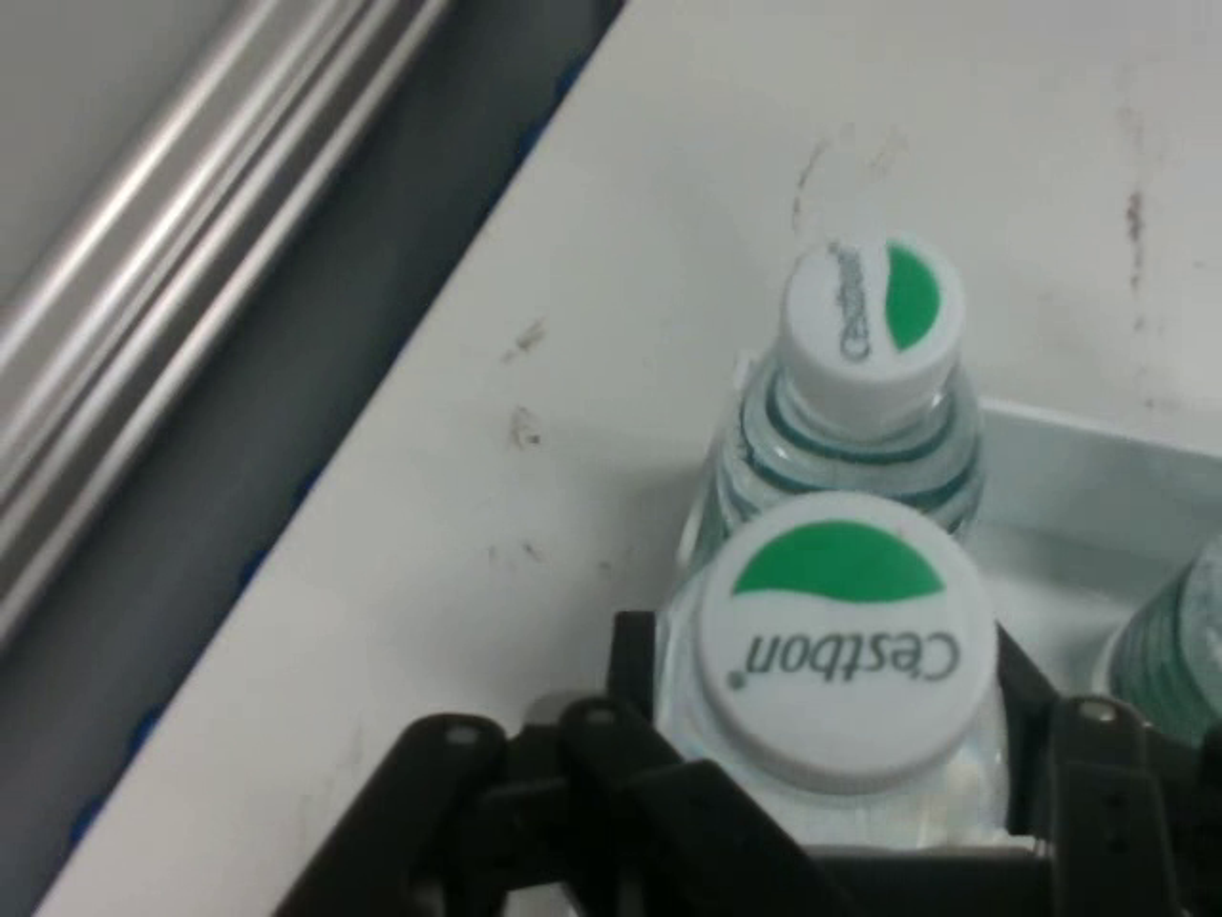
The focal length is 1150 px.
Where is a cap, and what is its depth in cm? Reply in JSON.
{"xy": [846, 631], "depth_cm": 14.8}
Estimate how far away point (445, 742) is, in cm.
13.0
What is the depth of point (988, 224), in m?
0.42
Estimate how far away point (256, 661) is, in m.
0.39
